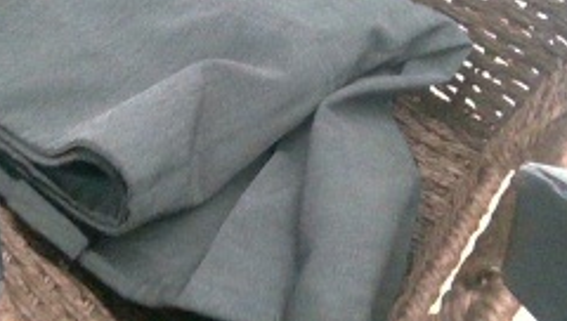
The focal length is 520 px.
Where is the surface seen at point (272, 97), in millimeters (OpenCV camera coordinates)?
(-5, -28, 230)

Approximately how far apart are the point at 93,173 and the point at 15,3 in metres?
0.118

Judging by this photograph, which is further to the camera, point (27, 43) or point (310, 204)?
point (27, 43)

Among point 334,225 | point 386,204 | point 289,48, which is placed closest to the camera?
point 334,225

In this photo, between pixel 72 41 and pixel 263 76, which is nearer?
pixel 263 76

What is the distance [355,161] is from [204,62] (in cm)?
7.9

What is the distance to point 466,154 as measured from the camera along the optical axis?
30.9cm

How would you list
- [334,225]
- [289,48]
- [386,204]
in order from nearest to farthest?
[334,225] → [386,204] → [289,48]

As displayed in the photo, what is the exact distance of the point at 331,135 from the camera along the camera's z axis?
226mm

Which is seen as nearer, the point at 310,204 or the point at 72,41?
the point at 310,204

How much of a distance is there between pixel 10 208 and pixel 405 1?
0.227 meters

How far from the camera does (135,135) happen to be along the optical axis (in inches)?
7.47

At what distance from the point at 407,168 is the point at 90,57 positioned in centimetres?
16.4

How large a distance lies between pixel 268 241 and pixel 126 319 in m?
0.079

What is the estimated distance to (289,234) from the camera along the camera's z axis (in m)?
0.208

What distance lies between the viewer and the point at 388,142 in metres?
0.251

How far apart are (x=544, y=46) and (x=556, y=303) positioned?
21.6cm

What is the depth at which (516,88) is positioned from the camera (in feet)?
0.955

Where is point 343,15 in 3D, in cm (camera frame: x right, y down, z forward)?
(2.9, -7.1, 25.8)

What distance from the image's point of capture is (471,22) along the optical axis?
283 millimetres

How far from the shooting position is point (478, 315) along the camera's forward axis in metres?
0.142

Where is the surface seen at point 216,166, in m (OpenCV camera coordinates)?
(-0.030, 0.003, 0.224)

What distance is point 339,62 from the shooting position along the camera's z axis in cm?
24.4
